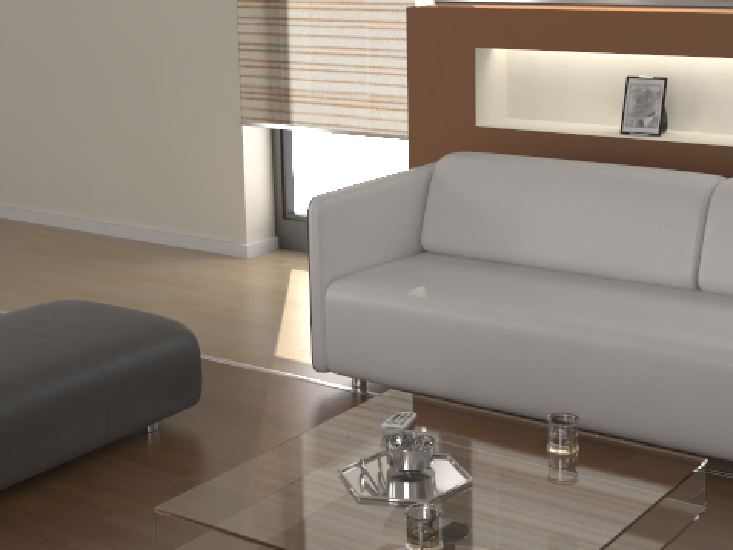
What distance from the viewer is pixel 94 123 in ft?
22.6

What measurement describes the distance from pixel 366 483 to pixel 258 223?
348 centimetres

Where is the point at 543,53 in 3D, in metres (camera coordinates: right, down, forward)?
(0.71, -0.90, 5.45)

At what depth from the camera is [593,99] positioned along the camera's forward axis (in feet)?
17.6

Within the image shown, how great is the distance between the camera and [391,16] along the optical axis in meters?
5.65

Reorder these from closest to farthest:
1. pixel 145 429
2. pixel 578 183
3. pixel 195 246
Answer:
pixel 145 429 → pixel 578 183 → pixel 195 246

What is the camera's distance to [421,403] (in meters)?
3.61

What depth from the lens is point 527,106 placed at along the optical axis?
18.2 feet

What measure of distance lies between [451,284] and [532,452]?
123cm

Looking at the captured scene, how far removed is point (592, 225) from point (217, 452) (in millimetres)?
1445

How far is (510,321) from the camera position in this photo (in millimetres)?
4112

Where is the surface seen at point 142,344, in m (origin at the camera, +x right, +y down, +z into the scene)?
(-0.67, 0.21, 4.11)

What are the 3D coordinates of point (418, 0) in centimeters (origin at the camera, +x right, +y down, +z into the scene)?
(23, -120, 587)

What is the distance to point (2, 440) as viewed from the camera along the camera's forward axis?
3681mm

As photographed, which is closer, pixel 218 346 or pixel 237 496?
pixel 237 496

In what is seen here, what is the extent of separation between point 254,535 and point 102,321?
154cm

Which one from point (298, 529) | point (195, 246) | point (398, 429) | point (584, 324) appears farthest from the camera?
point (195, 246)

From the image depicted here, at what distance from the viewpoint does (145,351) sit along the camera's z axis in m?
4.11

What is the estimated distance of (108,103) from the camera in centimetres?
679

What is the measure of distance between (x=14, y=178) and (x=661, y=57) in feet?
12.3

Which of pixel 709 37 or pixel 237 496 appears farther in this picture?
pixel 709 37

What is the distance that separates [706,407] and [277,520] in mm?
1412

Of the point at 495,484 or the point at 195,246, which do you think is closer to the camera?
the point at 495,484
